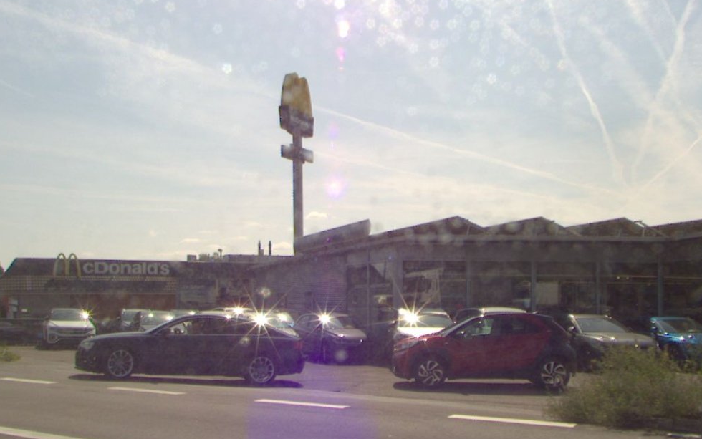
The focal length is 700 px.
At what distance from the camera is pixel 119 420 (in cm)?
823

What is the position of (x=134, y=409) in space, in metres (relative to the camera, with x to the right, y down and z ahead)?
(-2.88, 2.42, 9.04)

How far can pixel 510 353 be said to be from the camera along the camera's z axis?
14.0 metres

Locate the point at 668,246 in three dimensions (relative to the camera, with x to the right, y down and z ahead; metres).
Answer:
(10.68, 0.91, 24.24)

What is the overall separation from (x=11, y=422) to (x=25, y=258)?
31.9m

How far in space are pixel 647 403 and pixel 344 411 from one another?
3557 mm

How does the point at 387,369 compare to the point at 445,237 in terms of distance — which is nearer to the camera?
the point at 387,369

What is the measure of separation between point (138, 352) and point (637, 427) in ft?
30.1

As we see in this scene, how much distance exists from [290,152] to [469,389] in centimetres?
2570

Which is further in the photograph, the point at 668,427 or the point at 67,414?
the point at 67,414

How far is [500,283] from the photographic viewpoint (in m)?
23.3

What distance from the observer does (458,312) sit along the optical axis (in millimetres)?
21499

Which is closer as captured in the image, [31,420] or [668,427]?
[668,427]

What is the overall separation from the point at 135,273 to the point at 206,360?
2671 centimetres

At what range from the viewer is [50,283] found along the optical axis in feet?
119

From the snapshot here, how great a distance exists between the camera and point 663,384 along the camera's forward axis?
307 inches

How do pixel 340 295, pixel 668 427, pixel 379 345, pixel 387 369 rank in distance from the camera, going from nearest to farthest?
1. pixel 668 427
2. pixel 387 369
3. pixel 379 345
4. pixel 340 295

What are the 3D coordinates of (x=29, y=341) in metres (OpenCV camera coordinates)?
(-13.77, 4.99, 29.19)

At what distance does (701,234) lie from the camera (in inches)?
854

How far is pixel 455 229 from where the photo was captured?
79.5ft

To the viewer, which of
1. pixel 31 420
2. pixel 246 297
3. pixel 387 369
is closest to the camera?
pixel 31 420

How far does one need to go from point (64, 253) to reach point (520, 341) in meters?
29.8

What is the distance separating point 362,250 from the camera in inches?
975
